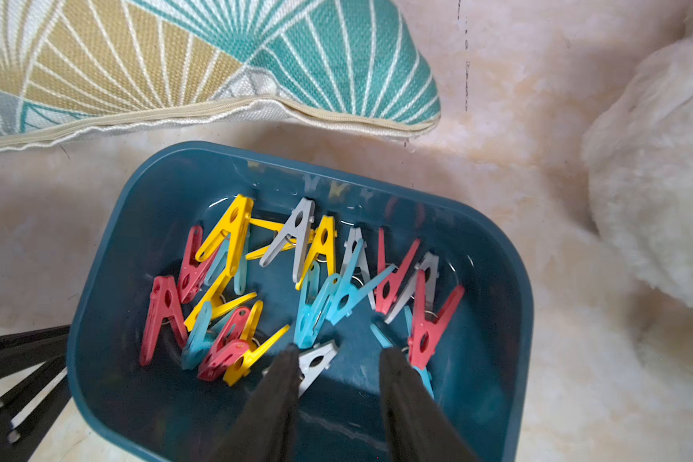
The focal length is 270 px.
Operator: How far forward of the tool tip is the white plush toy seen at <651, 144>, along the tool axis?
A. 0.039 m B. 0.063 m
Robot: B
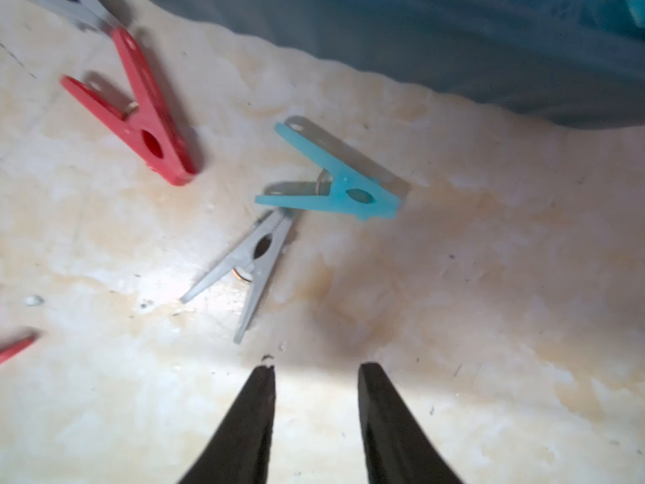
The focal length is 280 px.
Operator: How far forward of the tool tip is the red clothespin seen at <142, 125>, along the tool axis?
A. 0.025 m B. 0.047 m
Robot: B
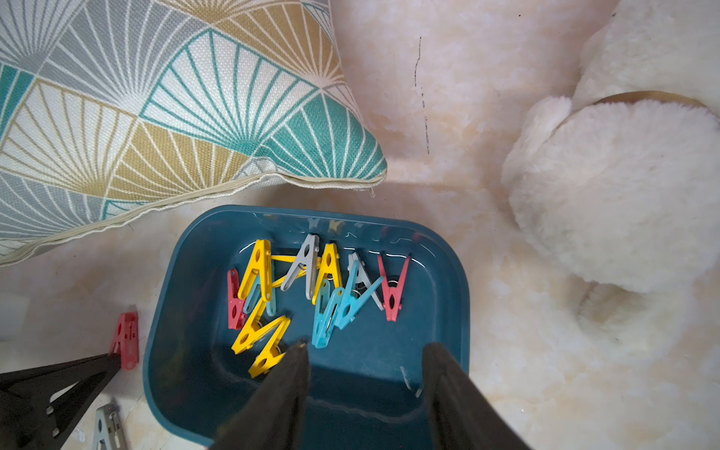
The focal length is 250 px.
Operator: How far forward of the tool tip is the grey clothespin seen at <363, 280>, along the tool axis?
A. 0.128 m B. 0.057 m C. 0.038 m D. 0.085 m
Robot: A
